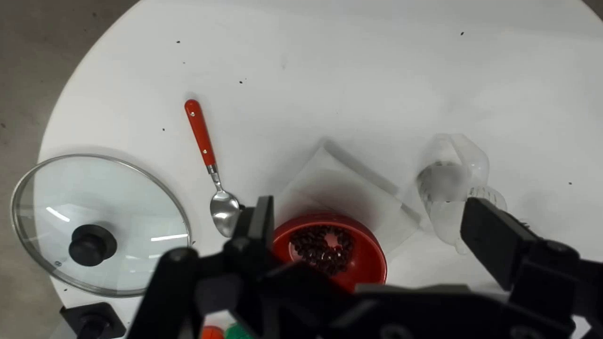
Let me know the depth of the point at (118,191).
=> Depth: 477 millimetres.
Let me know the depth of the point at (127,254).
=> Depth: 524 millimetres.
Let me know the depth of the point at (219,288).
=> Depth: 111 millimetres.
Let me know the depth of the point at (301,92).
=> Depth: 419 millimetres.
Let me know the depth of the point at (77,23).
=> Depth: 1004 millimetres.
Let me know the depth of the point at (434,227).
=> Depth: 499 millimetres.
